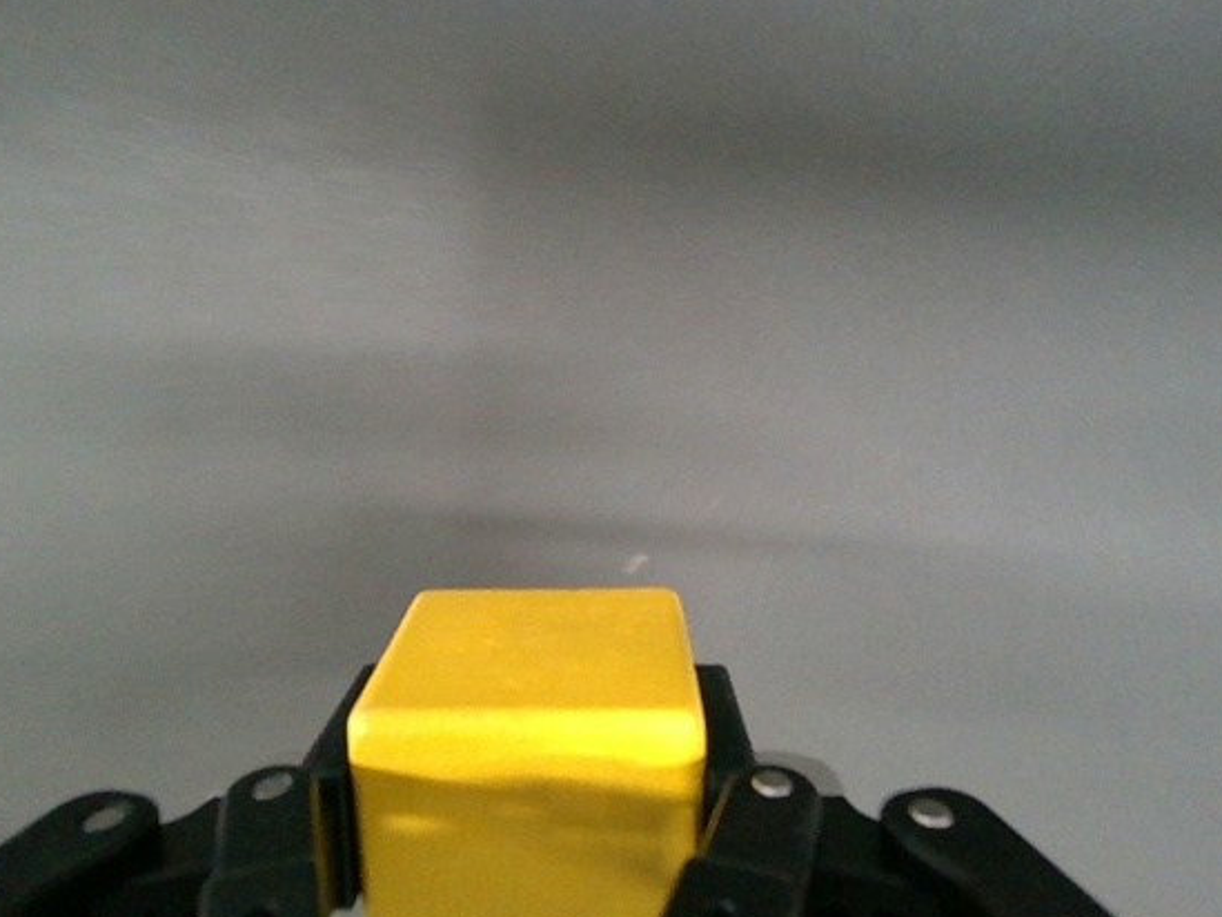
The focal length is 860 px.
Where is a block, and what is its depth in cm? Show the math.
Location: (528, 726)
Edges: (350, 767), (706, 767)
Size in pixels = 706 - 350 = 356 px
Physical size: about 4.8 cm
Distance = focal length * physical size / size in pixels = 860 * 4.8 / 356 = 11.6 cm
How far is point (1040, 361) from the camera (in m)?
0.265
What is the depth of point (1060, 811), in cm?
29.2
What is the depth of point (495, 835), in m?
0.115
